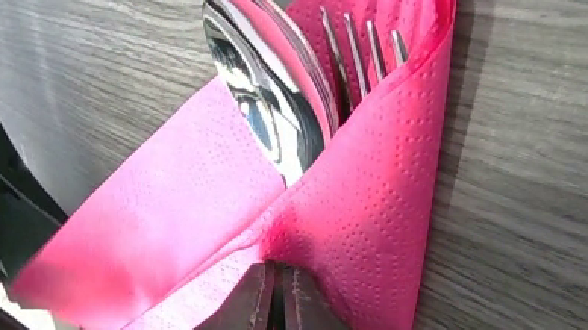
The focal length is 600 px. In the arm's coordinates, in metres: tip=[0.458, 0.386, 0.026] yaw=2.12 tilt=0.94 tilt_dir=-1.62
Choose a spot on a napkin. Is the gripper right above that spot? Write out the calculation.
Napkin: at (156, 249)
Spot straight below the gripper: (304, 271)
Offset right in the image ≈ -0.052 m
Offset up in the image ≈ -0.009 m, after correcting for the viewing angle (in raw pixels, the point is above the landing spot)
Image right, in the arm's axes = (cos(yaw), sin(yaw)) = (cos(2.12), sin(2.12)) = (-0.522, 0.853)
Image up, in the arm's axes = (-sin(yaw), cos(yaw)) = (-0.853, -0.522)
Move = offset right × image right + offset up × image up = -0.052 × (-0.522, 0.853) + (-0.009) × (-0.853, -0.522) = (0.035, -0.040) m
Target = tip + move = (0.458, 0.386) + (0.035, -0.040) = (0.493, 0.346) m
Length of the move = √(0.035² + (-0.040)²) = 0.053 m
Lined up (within 0.02 m)? 0.053 ≥ 0.02, so no
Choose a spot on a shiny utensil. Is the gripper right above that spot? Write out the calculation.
Shiny utensil: at (267, 64)
Spot straight below the gripper: (304, 271)
Offset right in the image ≈ 0.014 m, after correcting for the viewing angle (in raw pixels, the point is left of the landing spot)
Offset up in the image ≈ 0.057 m
Image right, in the arm's axes = (cos(yaw), sin(yaw)) = (cos(2.12), sin(2.12)) = (-0.522, 0.853)
Image up, in the arm's axes = (-sin(yaw), cos(yaw)) = (-0.853, -0.522)
Move = offset right × image right + offset up × image up = 0.014 × (-0.522, 0.853) + 0.057 × (-0.853, -0.522) = (-0.056, -0.018) m
Target = tip + move = (0.458, 0.386) + (-0.056, -0.018) = (0.402, 0.368) m
Length of the move = √((-0.056)² + (-0.018)²) = 0.059 m
Lined up (within 0.02 m)? 0.059 ≥ 0.02, so no
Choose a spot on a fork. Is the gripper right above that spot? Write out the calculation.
Fork: at (344, 99)
Spot straight below the gripper: (304, 271)
Offset right in the image ≈ 0.019 m
Offset up in the image ≈ 0.050 m
Image right, in the arm's axes = (cos(yaw), sin(yaw)) = (cos(2.12), sin(2.12)) = (-0.522, 0.853)
Image up, in the arm's axes = (-sin(yaw), cos(yaw)) = (-0.853, -0.522)
Move = offset right × image right + offset up × image up = 0.019 × (-0.522, 0.853) + 0.050 × (-0.853, -0.522) = (-0.053, -0.010) m
Target = tip + move = (0.458, 0.386) + (-0.053, -0.010) = (0.405, 0.376) m
Length of the move = √((-0.053)² + (-0.010)²) = 0.054 m
Lined up (within 0.02 m)? 0.054 ≥ 0.02, so no
